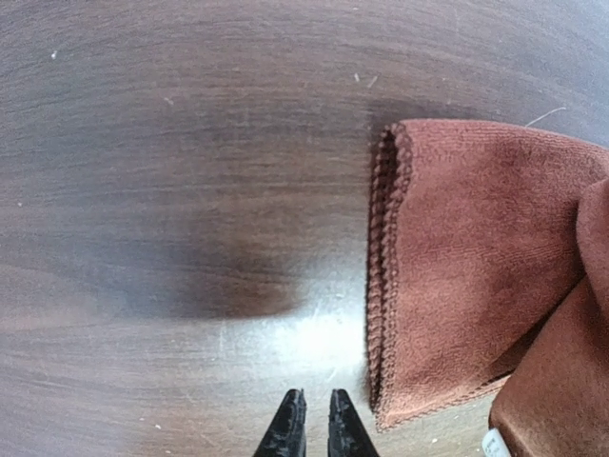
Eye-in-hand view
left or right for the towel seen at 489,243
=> Right.
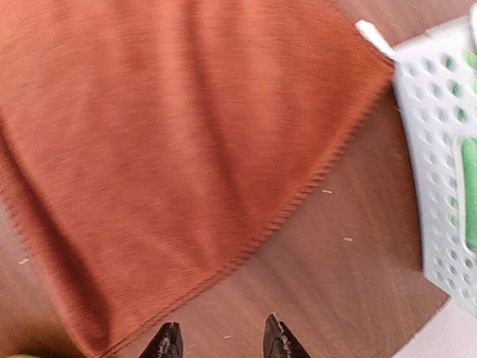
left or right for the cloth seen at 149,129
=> Left.
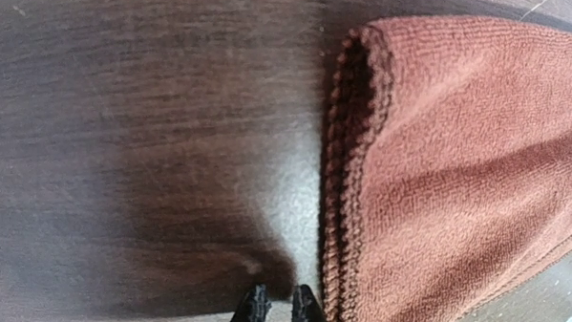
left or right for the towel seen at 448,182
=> Right.
